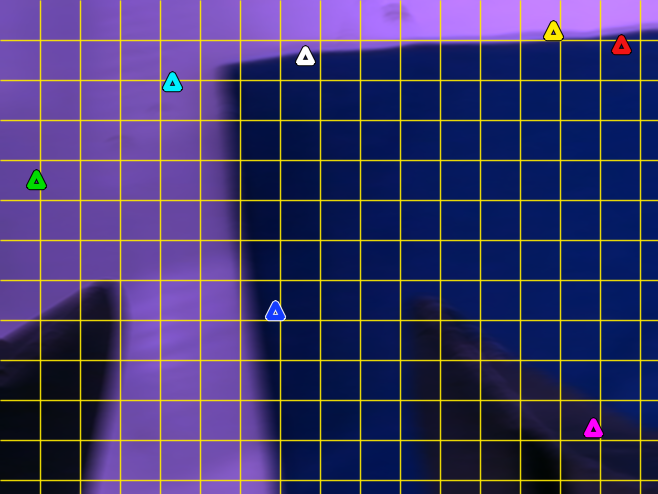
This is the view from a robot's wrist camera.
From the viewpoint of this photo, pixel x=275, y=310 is 20.9 centimetres away.
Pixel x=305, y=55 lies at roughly 19.4 centimetres from the camera.
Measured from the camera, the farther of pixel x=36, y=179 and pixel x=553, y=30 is pixel x=553, y=30.
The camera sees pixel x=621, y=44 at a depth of 23.2 centimetres.
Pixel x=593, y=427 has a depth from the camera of 8.6 centimetres.
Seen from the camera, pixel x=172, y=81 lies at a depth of 18.2 centimetres.
